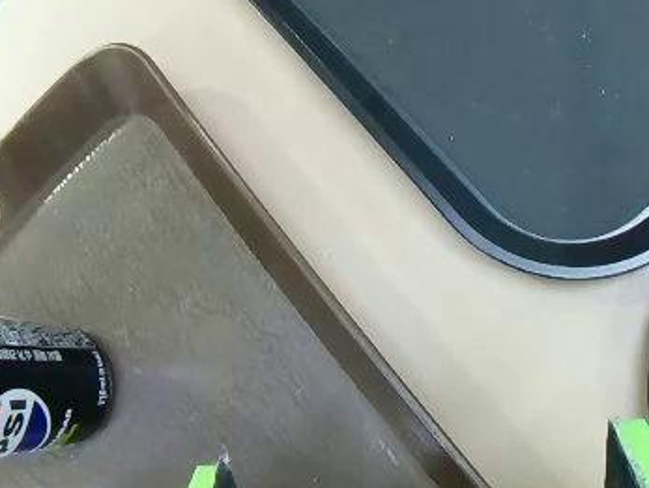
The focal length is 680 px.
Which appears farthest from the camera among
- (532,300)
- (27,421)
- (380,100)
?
(380,100)

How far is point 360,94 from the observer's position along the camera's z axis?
0.842 ft

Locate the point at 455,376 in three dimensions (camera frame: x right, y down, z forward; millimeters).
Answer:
(46, 48, 236)

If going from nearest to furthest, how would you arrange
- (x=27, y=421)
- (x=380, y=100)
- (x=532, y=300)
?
(x=27, y=421) → (x=532, y=300) → (x=380, y=100)

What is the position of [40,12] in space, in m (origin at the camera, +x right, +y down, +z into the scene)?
(-0.145, -0.116, 0.309)

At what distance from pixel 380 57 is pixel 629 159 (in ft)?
0.336

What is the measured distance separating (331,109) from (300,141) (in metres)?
0.018

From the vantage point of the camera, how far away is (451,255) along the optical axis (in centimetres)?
24.2

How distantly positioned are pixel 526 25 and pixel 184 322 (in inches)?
6.95

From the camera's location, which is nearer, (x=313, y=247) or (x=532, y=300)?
(x=532, y=300)

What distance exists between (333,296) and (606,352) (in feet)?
0.331

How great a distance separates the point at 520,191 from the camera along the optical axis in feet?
0.776

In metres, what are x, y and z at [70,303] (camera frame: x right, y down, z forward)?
(-0.110, 0.026, 0.278)

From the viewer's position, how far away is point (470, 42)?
0.249m

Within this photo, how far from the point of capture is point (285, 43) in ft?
0.887

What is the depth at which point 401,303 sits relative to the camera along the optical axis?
9.64 inches

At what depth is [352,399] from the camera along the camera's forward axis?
0.242 metres

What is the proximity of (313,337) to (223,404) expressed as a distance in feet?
0.146

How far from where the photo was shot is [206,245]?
0.265 metres

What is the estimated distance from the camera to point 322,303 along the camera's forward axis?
0.810 ft

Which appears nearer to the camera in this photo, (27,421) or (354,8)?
(27,421)

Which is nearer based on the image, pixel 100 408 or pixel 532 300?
pixel 532 300

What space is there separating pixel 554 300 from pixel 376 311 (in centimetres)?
6.4
